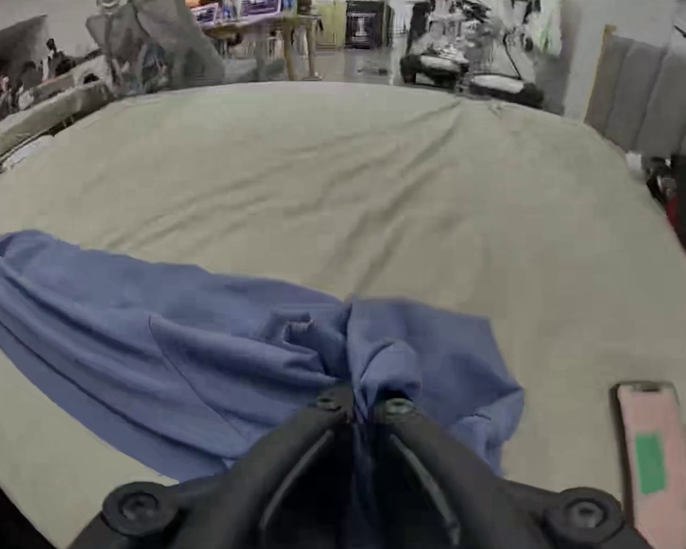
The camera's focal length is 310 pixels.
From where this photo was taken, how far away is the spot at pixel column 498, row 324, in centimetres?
22.5cm

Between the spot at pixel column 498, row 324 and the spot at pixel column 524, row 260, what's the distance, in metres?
0.096m

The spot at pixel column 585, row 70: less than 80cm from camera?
nope

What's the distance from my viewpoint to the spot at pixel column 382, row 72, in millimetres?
3698mm

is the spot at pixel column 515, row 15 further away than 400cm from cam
nope

